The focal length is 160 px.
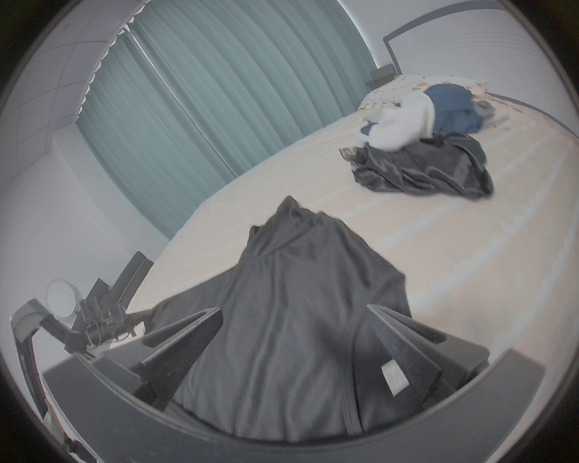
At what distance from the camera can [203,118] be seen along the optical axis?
3.754 ft

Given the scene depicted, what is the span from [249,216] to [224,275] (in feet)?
0.675

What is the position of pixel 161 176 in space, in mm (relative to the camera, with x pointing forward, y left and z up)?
(1478, 1523, 649)

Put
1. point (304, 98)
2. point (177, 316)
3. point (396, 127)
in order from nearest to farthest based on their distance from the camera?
point (396, 127)
point (177, 316)
point (304, 98)

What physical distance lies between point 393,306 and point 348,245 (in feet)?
0.284

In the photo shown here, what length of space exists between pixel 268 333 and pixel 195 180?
1.853m

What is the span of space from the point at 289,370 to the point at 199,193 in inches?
76.70

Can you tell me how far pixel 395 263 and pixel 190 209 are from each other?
217.5 cm

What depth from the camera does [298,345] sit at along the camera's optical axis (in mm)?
141

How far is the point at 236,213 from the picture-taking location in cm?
53.6

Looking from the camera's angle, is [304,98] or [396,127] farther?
[304,98]

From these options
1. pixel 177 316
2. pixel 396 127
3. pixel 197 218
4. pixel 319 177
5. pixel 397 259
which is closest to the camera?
pixel 397 259

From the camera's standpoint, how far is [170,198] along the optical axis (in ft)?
5.515

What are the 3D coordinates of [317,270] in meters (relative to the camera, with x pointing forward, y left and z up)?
(0.196, -0.037, -0.050)

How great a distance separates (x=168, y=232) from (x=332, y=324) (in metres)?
2.708

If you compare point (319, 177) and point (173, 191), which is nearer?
point (319, 177)

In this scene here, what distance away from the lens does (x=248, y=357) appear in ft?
0.503

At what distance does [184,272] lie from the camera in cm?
42.9

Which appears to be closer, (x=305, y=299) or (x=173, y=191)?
(x=305, y=299)

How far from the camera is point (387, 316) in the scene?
0.070m

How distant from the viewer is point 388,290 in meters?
0.132

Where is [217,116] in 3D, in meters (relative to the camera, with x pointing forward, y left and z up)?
(1.147, 0.648, 1.047)

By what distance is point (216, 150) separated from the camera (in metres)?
1.352
